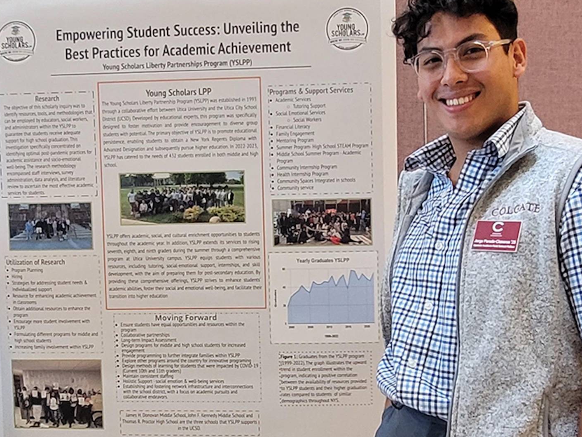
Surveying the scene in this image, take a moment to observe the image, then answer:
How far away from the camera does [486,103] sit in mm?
933

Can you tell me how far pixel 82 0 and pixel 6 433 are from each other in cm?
114

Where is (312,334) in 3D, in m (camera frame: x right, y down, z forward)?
(0.05, 0.29, 1.49)

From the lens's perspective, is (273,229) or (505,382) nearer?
(505,382)

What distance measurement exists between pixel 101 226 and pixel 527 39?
1.15m

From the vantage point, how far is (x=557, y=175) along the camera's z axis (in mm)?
831

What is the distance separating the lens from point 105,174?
152 cm

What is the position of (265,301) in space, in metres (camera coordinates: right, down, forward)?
(-0.07, 0.21, 1.50)

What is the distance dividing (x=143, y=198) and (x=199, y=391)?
1.68 feet

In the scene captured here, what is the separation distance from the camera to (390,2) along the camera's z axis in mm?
1435

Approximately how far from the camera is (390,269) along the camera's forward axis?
3.68 feet

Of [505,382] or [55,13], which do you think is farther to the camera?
[55,13]

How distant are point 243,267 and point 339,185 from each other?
315 mm

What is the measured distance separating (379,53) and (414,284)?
2.24ft

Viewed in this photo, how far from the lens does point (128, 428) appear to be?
5.09 feet

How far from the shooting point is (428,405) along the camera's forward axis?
0.91 meters

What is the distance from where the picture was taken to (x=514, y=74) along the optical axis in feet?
3.16

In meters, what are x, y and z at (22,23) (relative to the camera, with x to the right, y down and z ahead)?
(-0.68, -0.49, 1.51)

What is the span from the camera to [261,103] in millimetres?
1474

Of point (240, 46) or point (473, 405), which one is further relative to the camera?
point (240, 46)

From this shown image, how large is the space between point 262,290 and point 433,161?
2.01 ft
